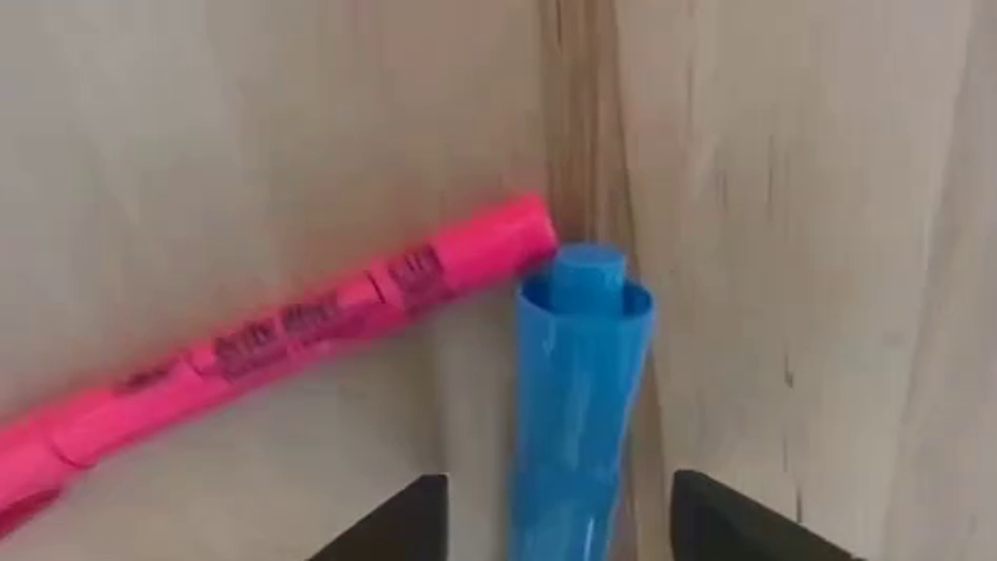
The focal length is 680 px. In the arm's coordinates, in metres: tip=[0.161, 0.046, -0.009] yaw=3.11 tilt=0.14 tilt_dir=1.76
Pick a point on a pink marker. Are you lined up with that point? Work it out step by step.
Pink marker: pixel (211, 380)
Going straight down, the gripper lands at: (566, 500)
Offset right in the picture: about -0.051 m
Offset up in the picture: about 0.023 m
Picture right, in the arm's axes = (cos(yaw), sin(yaw)) = (cos(3.11), sin(3.11)) = (-1.000, 0.032)
Picture up, in the arm's axes = (-sin(yaw), cos(yaw)) = (-0.032, -1.000)
Move = offset right * picture right + offset up * picture up = -0.051 * (-1.000, 0.032) + 0.023 * (-0.032, -1.000) = (0.050, -0.025) m
Target = tip + move = (0.161, 0.046) + (0.050, -0.025) = (0.211, 0.021) m
Distance to move = sqrt(0.050^2 + (-0.025)^2) = 0.056 m
Lined up (within 0.02 m)? 0.056 >= 0.02, so no
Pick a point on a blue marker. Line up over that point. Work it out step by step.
Blue marker: pixel (568, 465)
Going straight down, the gripper lands at: (566, 500)
Offset right in the picture: about -0.001 m
Offset up in the picture: about 0.015 m
Picture right, in the arm's axes = (cos(yaw), sin(yaw)) = (cos(3.11), sin(3.11)) = (-1.000, 0.032)
Picture up, in the arm's axes = (-sin(yaw), cos(yaw)) = (-0.032, -1.000)
Move = offset right * picture right + offset up * picture up = -0.001 * (-1.000, 0.032) + 0.015 * (-0.032, -1.000) = (0.001, -0.015) m
Target = tip + move = (0.161, 0.046) + (0.001, -0.015) = (0.162, 0.031) m
Distance to move = sqrt(0.001^2 + (-0.015)^2) = 0.015 m
Lined up before moving (within 0.02 m)? 0.015 < 0.02, so yes
